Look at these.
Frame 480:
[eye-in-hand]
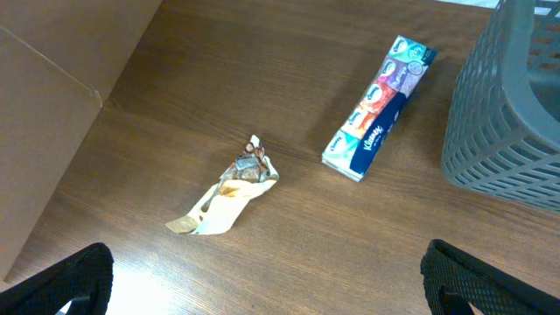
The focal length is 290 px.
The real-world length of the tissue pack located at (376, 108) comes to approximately 26.8 centimeters.
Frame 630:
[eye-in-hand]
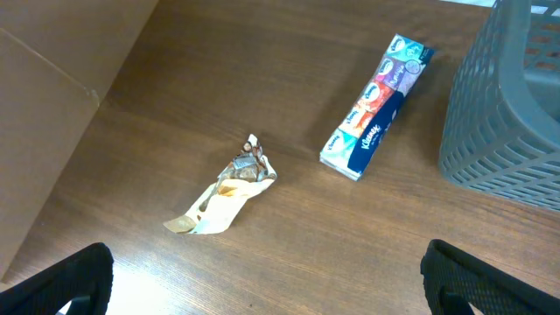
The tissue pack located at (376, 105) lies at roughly 46.9 centimeters from the camera.
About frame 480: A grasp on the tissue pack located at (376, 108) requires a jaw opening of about 6.7 centimeters.
